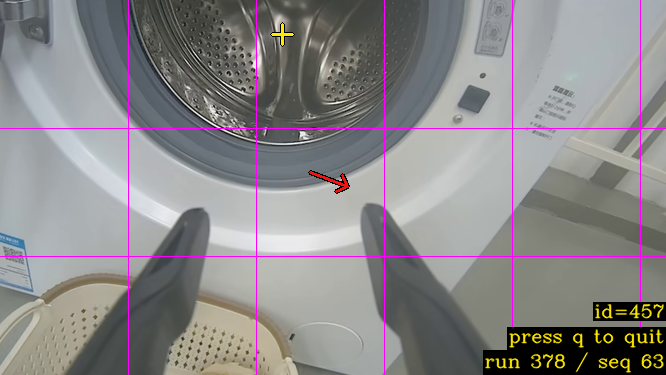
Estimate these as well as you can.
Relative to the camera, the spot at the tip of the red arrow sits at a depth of 404 mm.
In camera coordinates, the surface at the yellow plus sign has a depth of 575 mm.
